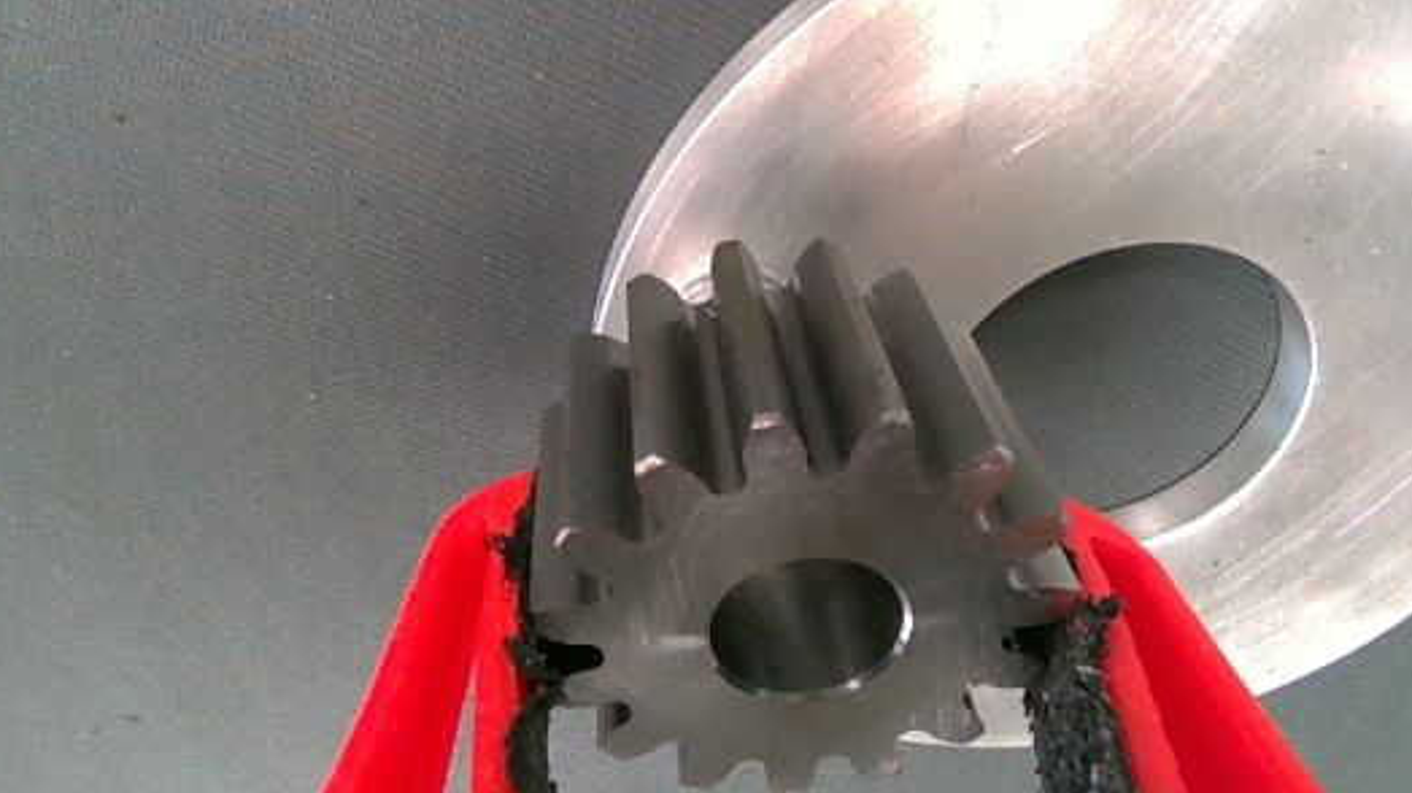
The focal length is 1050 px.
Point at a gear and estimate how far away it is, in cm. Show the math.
Pixel: (803, 519)
Edges: (533, 617), (1014, 424)
Apparent size = sqrt((1014 - 533)^2 + (617 - 424)^2) = 518 px
True size ≈ 3.8 cm
Depth = focal length * true size / apparent size = 1050 * 3.8 / 518 = 7.7 cm
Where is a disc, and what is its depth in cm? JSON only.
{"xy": [1245, 55], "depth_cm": 11.2}
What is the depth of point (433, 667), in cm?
7.0
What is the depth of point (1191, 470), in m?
0.147
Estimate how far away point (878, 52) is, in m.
0.110
